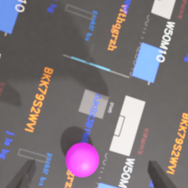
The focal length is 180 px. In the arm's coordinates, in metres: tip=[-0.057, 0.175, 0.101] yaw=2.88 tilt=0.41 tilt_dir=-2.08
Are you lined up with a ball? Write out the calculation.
Ball: at (82, 159)
Where the gripper would land: (87, 153)
Offset right in the image: about -0.006 m
Offset up in the image: about -0.006 m
Image right, in the arm's axes = (cos(yaw), sin(yaw)) = (cos(2.88), sin(2.88)) = (-0.966, 0.259)
Image up, in the arm's axes = (-sin(yaw), cos(yaw)) = (-0.259, -0.966)
Move = offset right * image right + offset up * image up = -0.006 * (-0.966, 0.259) + (-0.006) * (-0.259, -0.966) = (0.007, 0.004) m
Target = tip + move = (-0.057, 0.175) + (0.007, 0.004) = (-0.050, 0.179) m
Length of the move = sqrt(0.007^2 + 0.004^2) = 0.008 m
Lined up (within 0.02 m)? 0.008 < 0.02, so yes
